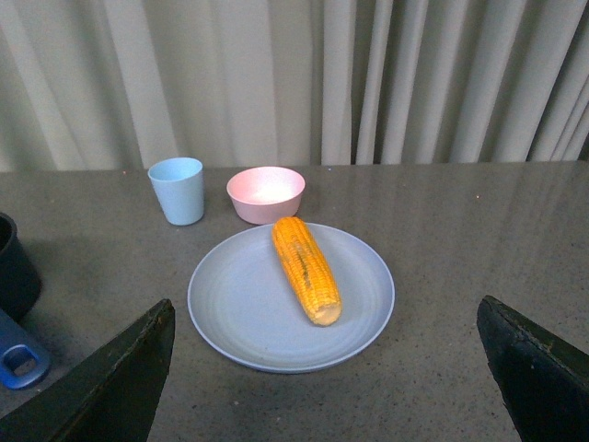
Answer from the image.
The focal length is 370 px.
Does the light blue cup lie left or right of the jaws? left
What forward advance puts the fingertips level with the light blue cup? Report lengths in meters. 0.383 metres
